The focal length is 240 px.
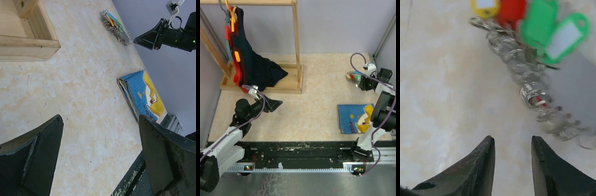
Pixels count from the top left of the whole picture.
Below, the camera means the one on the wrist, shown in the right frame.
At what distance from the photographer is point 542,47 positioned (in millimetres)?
199

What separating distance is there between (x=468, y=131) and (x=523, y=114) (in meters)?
0.05

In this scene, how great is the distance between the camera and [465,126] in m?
0.21

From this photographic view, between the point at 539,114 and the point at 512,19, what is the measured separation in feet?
0.28

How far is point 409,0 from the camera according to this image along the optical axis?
0.732 feet

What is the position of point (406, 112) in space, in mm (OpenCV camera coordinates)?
(-81, 13, 218)

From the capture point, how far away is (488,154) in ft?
0.37

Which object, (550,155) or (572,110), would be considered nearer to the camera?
(550,155)

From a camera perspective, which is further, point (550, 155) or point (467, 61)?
point (467, 61)

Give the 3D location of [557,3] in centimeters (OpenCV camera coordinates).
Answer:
(5.0, -8.0, 20.0)

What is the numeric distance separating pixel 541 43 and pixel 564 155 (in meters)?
0.10

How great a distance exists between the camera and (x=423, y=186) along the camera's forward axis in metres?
0.07

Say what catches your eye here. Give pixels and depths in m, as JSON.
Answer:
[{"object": "keys", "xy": [539, 20], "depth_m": 0.196}]

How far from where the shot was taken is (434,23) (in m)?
0.22

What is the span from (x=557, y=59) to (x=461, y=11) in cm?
9.6

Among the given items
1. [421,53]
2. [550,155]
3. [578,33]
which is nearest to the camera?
[550,155]

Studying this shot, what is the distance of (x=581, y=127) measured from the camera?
0.647ft

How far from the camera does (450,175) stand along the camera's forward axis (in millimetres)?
83
